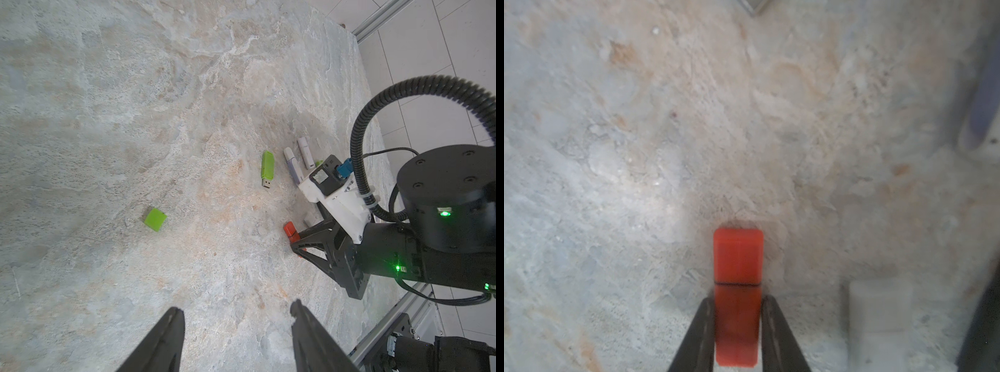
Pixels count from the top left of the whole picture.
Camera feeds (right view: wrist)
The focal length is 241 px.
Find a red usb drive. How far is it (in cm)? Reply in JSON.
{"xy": [738, 321], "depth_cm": 8.6}
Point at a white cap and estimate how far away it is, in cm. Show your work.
Pixel: (880, 317)
Edges: (848, 323), (911, 324)
Apparent size = sqrt((911 - 848)**2 + (324 - 323)**2) = 63 px
True size ~ 2.4 cm
Distance from the camera = focal length * true size / apparent size = 241 * 2.4 / 63 = 9.2 cm
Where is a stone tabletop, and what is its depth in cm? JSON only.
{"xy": [572, 136], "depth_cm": 8.2}
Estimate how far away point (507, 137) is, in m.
0.08
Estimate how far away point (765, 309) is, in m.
0.08
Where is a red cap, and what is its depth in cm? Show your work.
Pixel: (738, 255)
Edges: (714, 255), (762, 257)
Apparent size = sqrt((762 - 714)**2 + (257 - 255)**2) = 48 px
True size ~ 1.7 cm
Distance from the camera = focal length * true size / apparent size = 241 * 1.7 / 48 = 8.5 cm
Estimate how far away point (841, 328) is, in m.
0.10
